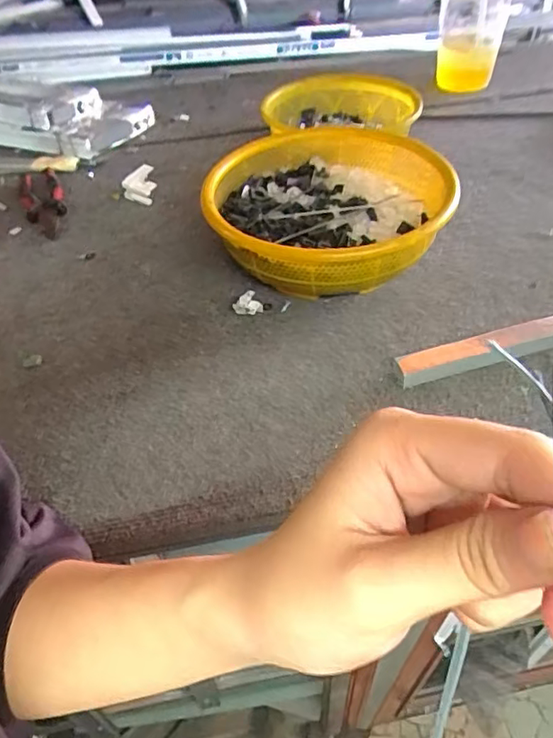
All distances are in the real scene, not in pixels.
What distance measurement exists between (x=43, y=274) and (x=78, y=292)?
5.4cm

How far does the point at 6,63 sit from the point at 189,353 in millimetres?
1853

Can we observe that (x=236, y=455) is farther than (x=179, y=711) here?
No

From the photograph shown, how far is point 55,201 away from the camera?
69.2cm

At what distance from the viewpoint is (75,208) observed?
69.9 cm

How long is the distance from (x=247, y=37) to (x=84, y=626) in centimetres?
188.4

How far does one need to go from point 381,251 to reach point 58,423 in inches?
11.49

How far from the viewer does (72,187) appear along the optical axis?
0.748m

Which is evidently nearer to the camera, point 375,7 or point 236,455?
point 236,455

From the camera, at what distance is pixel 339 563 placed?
0.143 m

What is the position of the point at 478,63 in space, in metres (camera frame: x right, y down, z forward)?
(0.316, -0.479, 0.870)

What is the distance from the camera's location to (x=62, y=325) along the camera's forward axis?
53.4 cm

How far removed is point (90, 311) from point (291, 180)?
9.88 inches

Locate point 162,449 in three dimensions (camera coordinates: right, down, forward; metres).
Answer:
(-0.085, 0.060, 0.410)

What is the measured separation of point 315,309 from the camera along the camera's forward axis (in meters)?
0.521

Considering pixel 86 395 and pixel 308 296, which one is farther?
pixel 308 296

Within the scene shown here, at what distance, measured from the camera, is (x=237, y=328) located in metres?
0.507

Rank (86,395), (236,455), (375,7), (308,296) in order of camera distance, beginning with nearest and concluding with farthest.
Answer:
(236,455)
(86,395)
(308,296)
(375,7)

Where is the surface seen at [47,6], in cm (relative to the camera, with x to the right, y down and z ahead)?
(-88.1, -139.4, 213.5)

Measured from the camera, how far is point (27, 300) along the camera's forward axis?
0.565 metres

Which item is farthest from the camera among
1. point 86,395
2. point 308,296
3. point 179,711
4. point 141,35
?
point 141,35

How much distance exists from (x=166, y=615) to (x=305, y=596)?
0.079 meters

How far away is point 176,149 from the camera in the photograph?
819 mm
